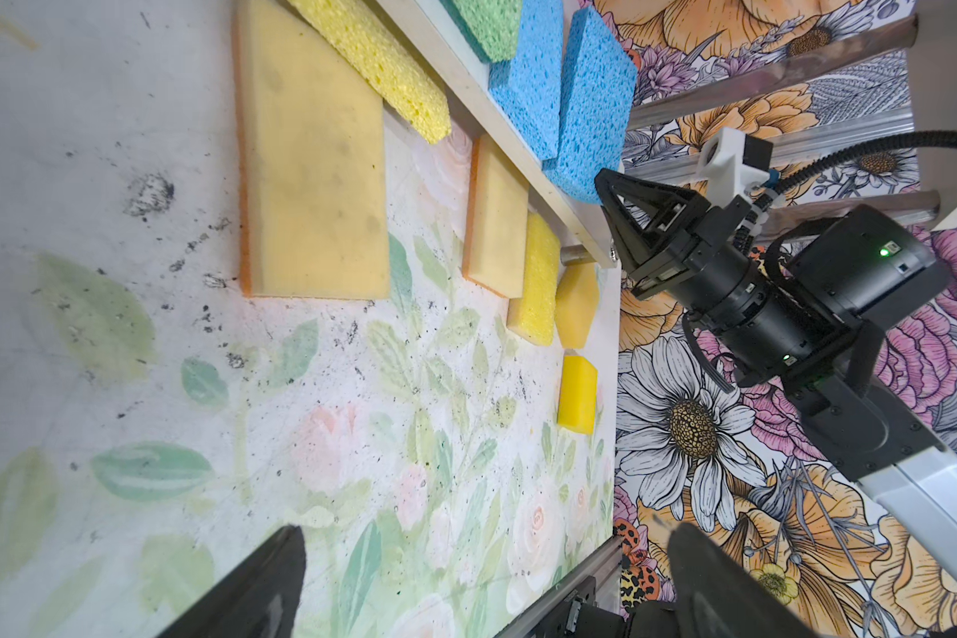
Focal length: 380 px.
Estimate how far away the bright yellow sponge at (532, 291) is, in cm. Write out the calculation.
Physical size: about 11.9 cm
Opposite edges: (529, 341), (539, 216)
Size in pixels = sqrt((539 - 529)^2 + (341 - 216)^2) = 125 px
Depth = focal length * physical size / size in pixels = 380 * 11.9 / 125 = 36.2 cm
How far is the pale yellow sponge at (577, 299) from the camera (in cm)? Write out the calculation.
Physical size: about 10.1 cm
Opposite edges: (577, 265), (577, 348)
Size in pixels = 348 - 265 = 83 px
Depth = focal length * physical size / size in pixels = 380 * 10.1 / 83 = 46.2 cm
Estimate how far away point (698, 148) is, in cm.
80.3
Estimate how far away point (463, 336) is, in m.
0.31
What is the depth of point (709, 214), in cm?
27.5
